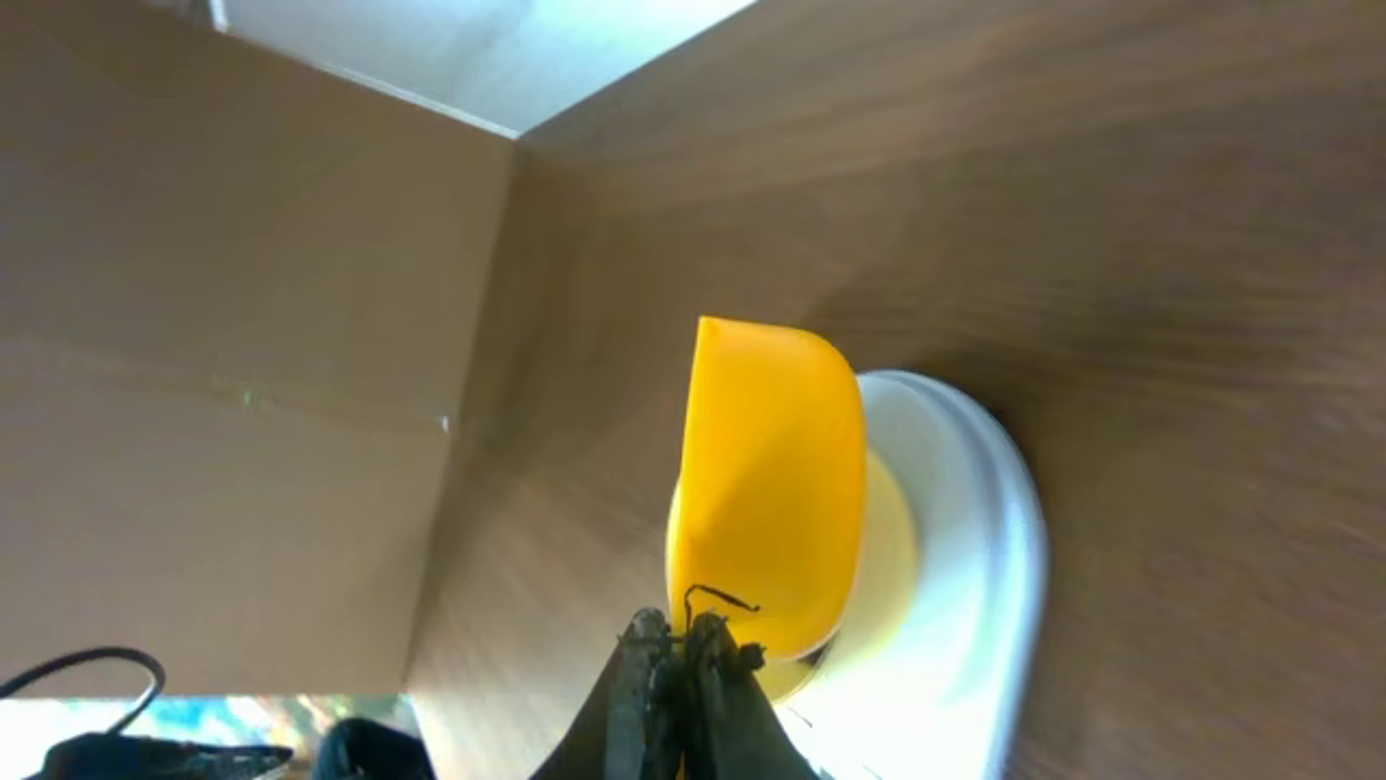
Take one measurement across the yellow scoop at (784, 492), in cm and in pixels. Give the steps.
Real size ≈ 2.9 cm
Endpoints: (681, 478), (861, 504)
Apparent size = sqrt((861 - 681)^2 + (504 - 478)^2) = 182 px
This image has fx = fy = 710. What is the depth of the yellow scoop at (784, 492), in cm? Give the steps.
Distance from the camera = focal length * real size / apparent size = 710 * 2.9 / 182 = 11.3 cm
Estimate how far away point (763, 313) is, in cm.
43.7
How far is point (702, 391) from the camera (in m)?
0.113
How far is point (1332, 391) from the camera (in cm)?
20.0
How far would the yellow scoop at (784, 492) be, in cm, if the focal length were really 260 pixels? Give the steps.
Distance from the camera = focal length * real size / apparent size = 260 * 2.9 / 182 = 4.1 cm
